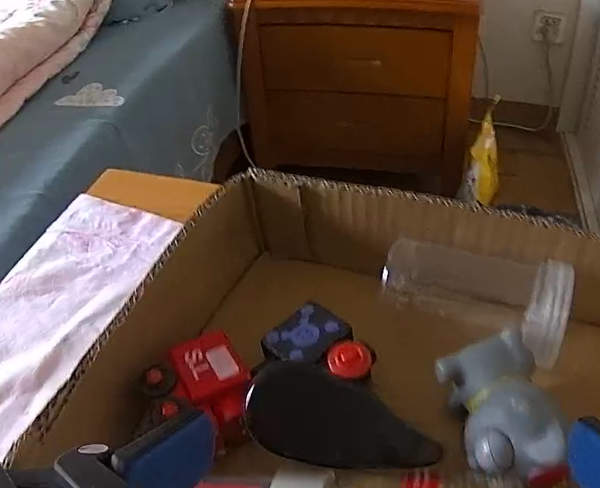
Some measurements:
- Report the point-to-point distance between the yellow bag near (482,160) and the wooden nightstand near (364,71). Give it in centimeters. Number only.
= 30.4
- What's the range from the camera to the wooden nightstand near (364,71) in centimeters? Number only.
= 104.3
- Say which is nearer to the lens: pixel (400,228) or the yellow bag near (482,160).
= pixel (400,228)
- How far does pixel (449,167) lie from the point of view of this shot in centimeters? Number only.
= 114.3
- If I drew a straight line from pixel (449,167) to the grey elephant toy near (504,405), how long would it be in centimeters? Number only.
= 100.6
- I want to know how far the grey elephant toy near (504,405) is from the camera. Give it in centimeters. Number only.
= 19.3
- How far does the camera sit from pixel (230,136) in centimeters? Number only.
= 114.6
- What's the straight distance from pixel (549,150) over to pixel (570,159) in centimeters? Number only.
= 6.5
